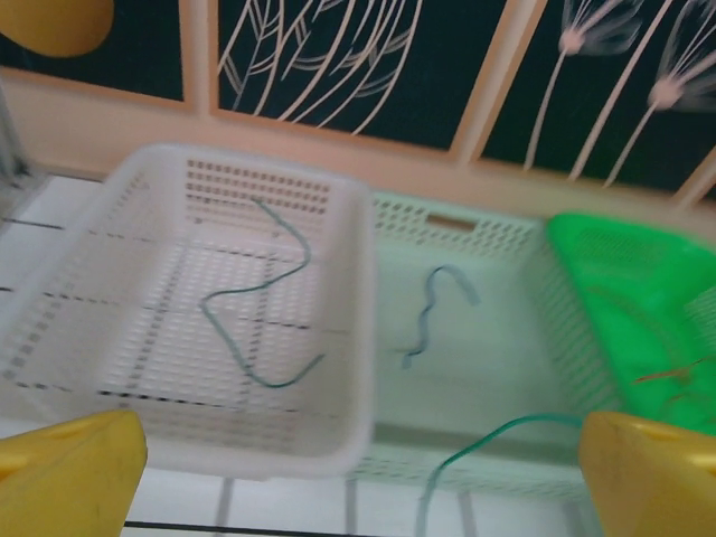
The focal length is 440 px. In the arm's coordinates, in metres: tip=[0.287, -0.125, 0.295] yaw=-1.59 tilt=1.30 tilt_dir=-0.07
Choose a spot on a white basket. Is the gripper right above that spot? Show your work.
White basket: at (105, 330)
Spot straight below the gripper: below the image
Offset right in the image ≈ -0.185 m
Offset up in the image ≈ 0.216 m
Image right, in the arm's axes = (cos(yaw), sin(yaw)) = (cos(-1.59), sin(-1.59)) = (-0.019, -1.000)
Image up, in the arm's axes = (-sin(yaw), cos(yaw)) = (1.000, -0.019)
Move = offset right × image right + offset up × image up = -0.185 × (-0.019, -1.000) + 0.216 × (1.000, -0.019) = (0.220, 0.181) m
New position = tip + move = (0.287, -0.125) + (0.220, 0.181) = (0.507, 0.056) m
Length of the move = √(0.220² + 0.181²) = 0.285 m
Lined up (within 0.02 m)? 0.285 ≥ 0.02, so no
